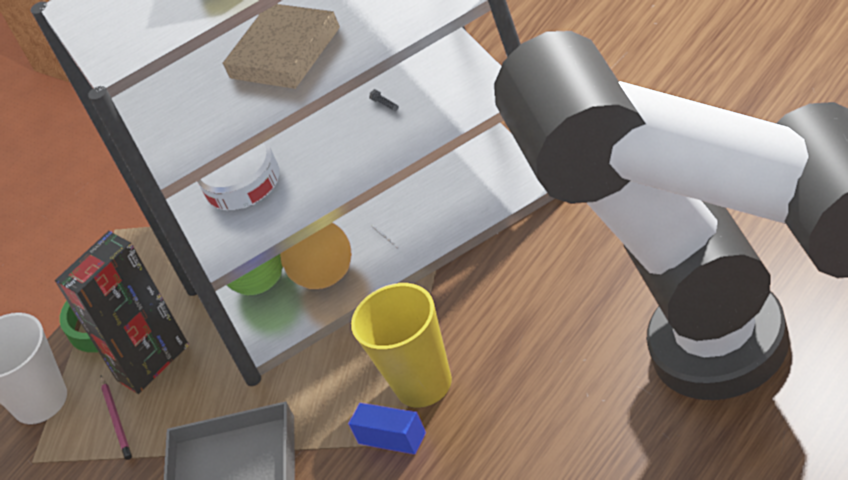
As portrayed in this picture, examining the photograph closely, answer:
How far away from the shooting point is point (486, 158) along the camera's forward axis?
2.27 meters

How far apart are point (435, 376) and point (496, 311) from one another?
12.8 centimetres

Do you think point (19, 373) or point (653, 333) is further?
point (19, 373)

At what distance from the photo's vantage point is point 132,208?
3839 millimetres

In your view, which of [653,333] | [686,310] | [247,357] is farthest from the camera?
[247,357]

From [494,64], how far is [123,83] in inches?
18.11

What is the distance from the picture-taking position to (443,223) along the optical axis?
2223 millimetres

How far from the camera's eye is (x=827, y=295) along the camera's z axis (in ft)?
6.61

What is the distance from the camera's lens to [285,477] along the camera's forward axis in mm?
2019

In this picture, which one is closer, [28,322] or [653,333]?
[653,333]

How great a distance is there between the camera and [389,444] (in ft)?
6.66

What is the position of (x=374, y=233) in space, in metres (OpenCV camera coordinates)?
(-0.055, -0.007, 2.244)

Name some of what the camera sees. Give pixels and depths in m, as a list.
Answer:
- bolt [382,99]: 2.166 m
- cup [28,370]: 2.148 m

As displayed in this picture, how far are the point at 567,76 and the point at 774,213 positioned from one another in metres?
0.21

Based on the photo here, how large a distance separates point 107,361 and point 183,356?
0.277 feet

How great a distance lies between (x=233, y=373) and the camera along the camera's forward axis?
2177mm

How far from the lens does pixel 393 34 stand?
2028mm

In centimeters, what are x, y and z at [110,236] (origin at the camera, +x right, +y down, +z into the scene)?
(-33.1, -0.4, 212.7)
